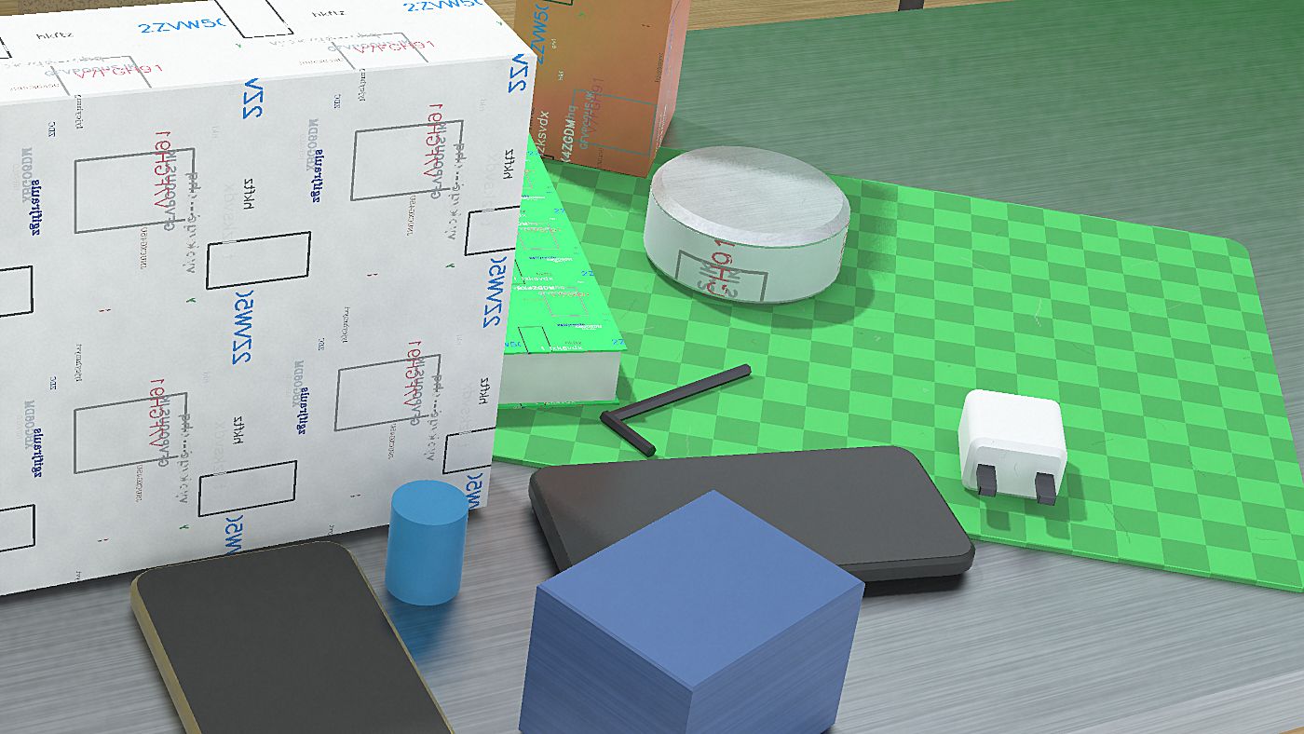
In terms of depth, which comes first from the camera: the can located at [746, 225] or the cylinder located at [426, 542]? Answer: the cylinder
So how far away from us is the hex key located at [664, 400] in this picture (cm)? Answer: 91.6 centimetres
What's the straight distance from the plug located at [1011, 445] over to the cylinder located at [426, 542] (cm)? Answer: 23.1 centimetres
